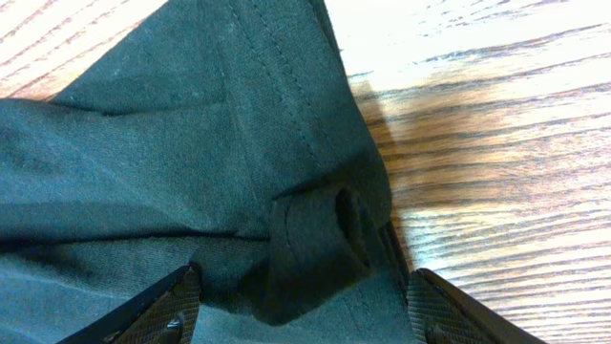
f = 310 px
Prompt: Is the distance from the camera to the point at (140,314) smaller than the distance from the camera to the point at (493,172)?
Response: yes

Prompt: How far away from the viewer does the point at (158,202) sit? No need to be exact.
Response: 0.13m

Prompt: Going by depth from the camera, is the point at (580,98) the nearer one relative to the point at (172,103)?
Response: yes

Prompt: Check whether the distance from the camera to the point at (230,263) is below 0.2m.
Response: yes

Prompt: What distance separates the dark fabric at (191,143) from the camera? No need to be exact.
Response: 0.12m

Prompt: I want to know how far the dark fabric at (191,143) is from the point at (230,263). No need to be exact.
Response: 0.05m

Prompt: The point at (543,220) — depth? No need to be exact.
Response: 0.11m

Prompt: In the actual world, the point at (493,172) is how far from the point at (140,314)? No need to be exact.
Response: 0.12m

